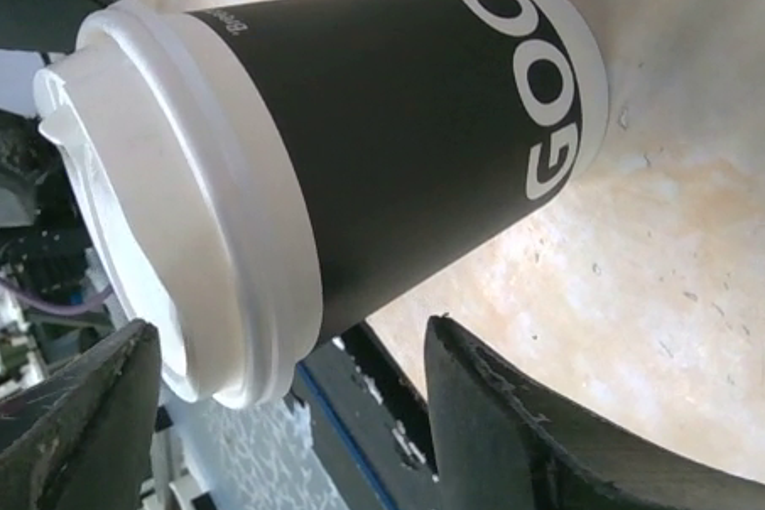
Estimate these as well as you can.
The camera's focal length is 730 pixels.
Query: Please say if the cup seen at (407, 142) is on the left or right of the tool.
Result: Right
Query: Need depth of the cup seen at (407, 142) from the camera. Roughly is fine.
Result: 142 millimeters
